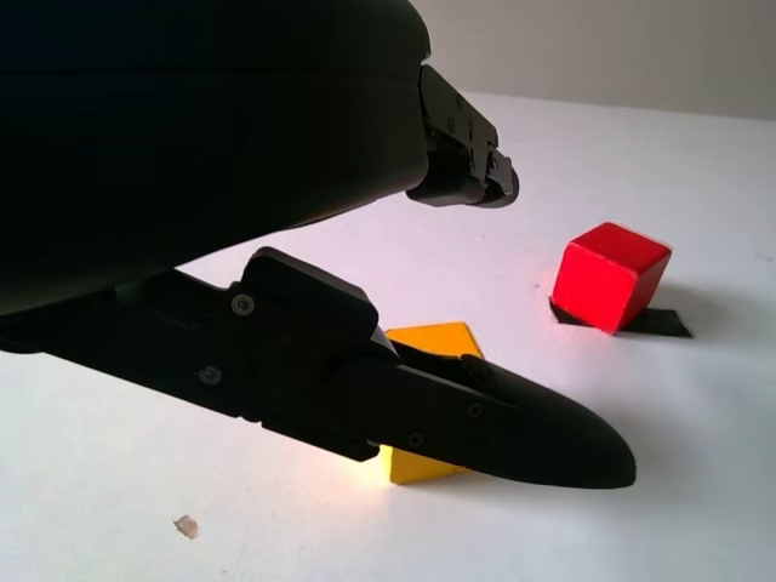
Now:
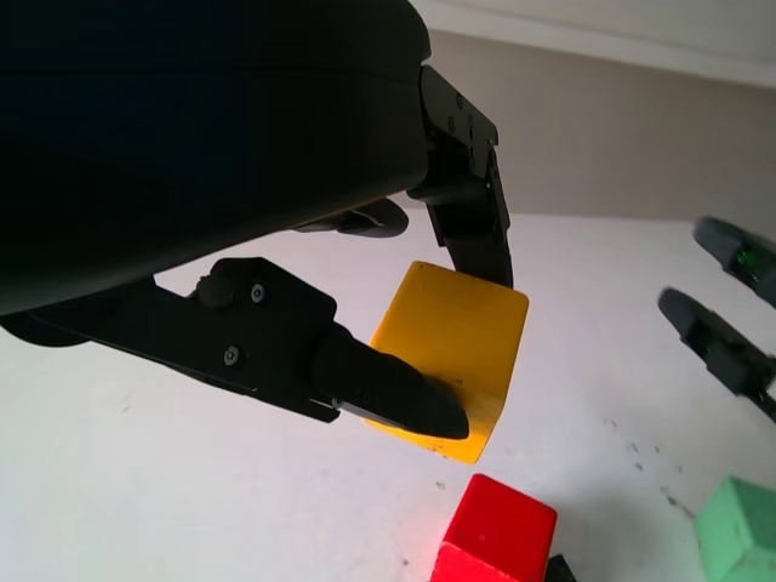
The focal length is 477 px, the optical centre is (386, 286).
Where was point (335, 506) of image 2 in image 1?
[486, 257]
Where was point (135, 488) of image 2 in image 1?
[354, 226]
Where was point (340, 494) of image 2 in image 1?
[492, 253]
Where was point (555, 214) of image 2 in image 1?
[772, 120]
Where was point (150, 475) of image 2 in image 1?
[364, 222]
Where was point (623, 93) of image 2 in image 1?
out of view
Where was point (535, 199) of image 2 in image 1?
[747, 102]
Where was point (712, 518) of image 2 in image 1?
out of view
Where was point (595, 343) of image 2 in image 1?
[772, 215]
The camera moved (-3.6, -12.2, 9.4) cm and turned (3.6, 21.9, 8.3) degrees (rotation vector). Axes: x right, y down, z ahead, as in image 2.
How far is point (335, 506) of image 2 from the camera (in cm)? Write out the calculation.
Same point in image 1: (486, 257)
Lens distortion: small
Corrected for the turn = (486, 257) rotated by (-3.6, -21.9, -8.3) degrees = (299, 287)
Parallax in y = 287 − 506 = -219 px
Pixels from centre = 287 − 286 = 1 px
Depth = (focal length × move down − pixels from centre × move ahead) ÷ parallax = (477 × (-12.2) − 1 × 9.4) ÷ (-219) = (-5819.4 − 9.4) ÷ (-219) = -5828.8 ÷ (-219) = 26.6 cm
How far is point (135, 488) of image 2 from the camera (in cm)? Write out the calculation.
Same point in image 1: (354, 226)
Lens distortion: small
Corrected for the turn = (354, 226) rotated by (-3.6, -21.9, -8.3) degrees = (150, 272)
Parallax in y = 272 − 488 = -216 px
Pixels from centre = 272 − 286 = -14 px
Depth = (focal length × move down − pixels from centre × move ahead) ÷ parallax = (477 × (-12.2) − (-14) × 9.4) ÷ (-216) = (-5819.4 − (-131.6)) ÷ (-216) = -5687.8 ÷ (-216) = 26.3 cm
